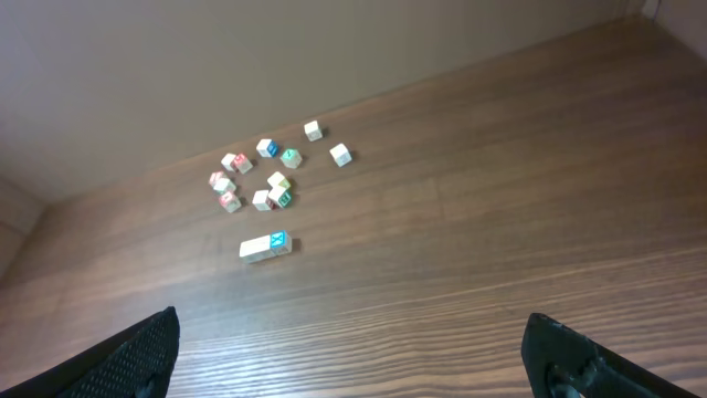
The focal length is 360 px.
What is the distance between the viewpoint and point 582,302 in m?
0.457

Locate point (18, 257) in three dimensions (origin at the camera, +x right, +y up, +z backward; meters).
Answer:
(-0.889, -0.159, -0.950)

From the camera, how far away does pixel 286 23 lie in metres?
0.713

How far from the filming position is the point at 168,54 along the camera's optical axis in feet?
2.436

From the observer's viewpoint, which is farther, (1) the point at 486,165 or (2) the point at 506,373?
(1) the point at 486,165

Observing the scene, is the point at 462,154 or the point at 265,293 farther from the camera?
the point at 462,154

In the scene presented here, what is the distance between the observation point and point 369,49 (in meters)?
0.769

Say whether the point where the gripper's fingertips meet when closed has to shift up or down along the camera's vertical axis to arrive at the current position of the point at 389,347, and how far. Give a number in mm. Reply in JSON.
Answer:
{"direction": "down", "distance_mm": 175}

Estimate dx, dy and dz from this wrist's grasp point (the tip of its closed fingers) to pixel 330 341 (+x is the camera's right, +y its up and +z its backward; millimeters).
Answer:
(-29, -180, -441)

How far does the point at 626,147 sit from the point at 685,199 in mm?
115

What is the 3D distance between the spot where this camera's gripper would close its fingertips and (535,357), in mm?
47

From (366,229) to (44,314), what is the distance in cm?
74.0

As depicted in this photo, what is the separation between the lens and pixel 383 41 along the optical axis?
75.8 centimetres

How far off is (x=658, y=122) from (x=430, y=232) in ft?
1.352

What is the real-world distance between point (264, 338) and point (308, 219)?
22.8 cm

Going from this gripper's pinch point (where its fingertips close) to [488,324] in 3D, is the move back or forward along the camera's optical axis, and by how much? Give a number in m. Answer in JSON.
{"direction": "forward", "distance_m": 0.383}

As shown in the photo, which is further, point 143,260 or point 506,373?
point 143,260

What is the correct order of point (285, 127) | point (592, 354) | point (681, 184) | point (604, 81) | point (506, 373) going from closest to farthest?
point (592, 354)
point (506, 373)
point (681, 184)
point (604, 81)
point (285, 127)

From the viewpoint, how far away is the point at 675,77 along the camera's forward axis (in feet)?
2.031

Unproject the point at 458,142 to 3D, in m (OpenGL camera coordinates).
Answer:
(0.210, 0.107, -0.691)

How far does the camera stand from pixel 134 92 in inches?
31.65

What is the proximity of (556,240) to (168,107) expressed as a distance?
0.843 meters

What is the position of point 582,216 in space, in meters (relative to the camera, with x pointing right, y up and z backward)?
(0.343, -0.027, -0.525)

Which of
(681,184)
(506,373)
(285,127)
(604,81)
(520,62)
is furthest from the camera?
(285,127)

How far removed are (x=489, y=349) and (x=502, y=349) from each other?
0.015 meters

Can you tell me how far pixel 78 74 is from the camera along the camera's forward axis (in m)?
0.759

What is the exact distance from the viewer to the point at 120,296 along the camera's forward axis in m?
0.732
